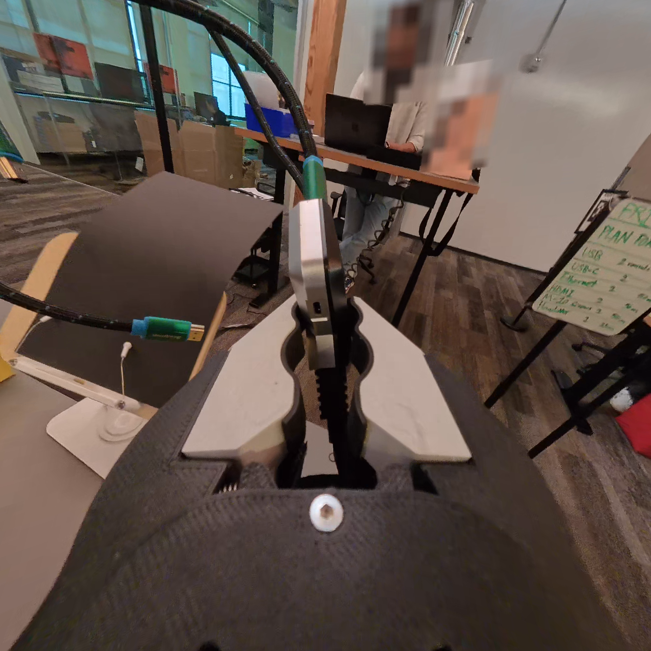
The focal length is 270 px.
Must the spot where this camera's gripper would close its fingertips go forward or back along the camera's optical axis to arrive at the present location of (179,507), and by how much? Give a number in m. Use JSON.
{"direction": "back", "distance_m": 0.099}

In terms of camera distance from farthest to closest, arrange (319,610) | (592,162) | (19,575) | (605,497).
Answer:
(592,162)
(605,497)
(19,575)
(319,610)

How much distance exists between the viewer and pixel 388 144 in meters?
1.49

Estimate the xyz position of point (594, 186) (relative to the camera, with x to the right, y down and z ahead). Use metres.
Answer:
(3.163, -1.630, 3.215)

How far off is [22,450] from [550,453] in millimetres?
2117

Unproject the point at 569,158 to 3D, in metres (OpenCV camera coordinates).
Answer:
(2.833, -1.943, 3.172)

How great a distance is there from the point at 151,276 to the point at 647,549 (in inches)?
84.14

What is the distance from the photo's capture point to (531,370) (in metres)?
2.10

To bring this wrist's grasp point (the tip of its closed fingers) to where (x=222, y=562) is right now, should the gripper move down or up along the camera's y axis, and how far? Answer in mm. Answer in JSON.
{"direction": "down", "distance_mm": 53}

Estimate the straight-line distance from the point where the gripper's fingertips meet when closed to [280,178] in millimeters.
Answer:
1910

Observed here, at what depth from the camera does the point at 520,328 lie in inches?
100.26

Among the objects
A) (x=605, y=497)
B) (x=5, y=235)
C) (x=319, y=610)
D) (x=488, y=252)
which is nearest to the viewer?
(x=319, y=610)

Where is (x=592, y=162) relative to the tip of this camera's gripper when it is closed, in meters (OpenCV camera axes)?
(3.057, -1.845, 2.971)

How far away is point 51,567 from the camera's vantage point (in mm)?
374

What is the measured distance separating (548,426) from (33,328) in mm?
2292

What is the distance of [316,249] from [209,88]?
596.5cm

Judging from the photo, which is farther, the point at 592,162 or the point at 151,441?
the point at 592,162

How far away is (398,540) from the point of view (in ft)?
0.15

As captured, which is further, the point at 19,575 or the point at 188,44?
the point at 188,44

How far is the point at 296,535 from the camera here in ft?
0.15

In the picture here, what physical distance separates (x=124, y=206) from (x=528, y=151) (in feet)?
14.25

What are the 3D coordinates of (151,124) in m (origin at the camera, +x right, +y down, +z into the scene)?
(-1.814, -2.096, 2.845)

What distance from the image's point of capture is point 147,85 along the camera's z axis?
4423 millimetres

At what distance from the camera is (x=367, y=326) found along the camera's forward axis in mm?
108

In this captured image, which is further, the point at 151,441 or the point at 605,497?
the point at 605,497

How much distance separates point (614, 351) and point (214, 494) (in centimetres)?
239.8

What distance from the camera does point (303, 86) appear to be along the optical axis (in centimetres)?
327.2
